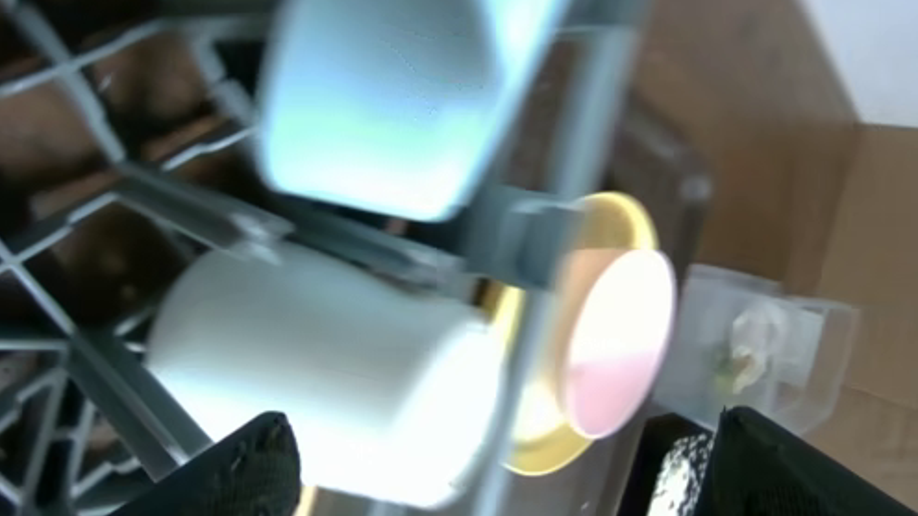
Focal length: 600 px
Input: If the yellow plate @ x=617, y=224 were picked up and set down at the cup @ x=297, y=337, which way would it have moved across the image: left or right?
(A) right (B) left
Output: B
Input: The cup @ x=297, y=337 is the goal: which vertical direction on screen gets the yellow plate @ x=617, y=224 there?
(A) down (B) up
Output: A
Input: Does moving the gripper forward 4 in result in the fingertips stopping short of the cup @ x=297, y=337?
(A) Yes (B) No
Output: B
Input: Taking the yellow plate @ x=617, y=224 as the reference, is the cup @ x=297, y=337 farther or closer from the camera's point of view?
(A) farther (B) closer
Output: B
